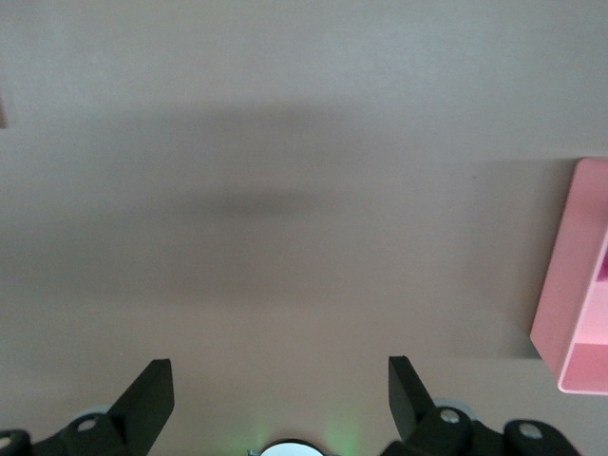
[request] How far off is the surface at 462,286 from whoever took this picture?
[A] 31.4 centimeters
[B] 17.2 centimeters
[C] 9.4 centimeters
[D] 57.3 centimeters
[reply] [D]
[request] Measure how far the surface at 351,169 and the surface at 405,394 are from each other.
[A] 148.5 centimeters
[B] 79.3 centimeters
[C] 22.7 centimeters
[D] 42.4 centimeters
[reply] [D]
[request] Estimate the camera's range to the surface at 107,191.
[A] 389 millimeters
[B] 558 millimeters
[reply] [B]
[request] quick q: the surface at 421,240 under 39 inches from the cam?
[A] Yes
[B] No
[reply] [A]
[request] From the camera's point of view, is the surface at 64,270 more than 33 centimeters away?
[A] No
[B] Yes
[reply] [B]
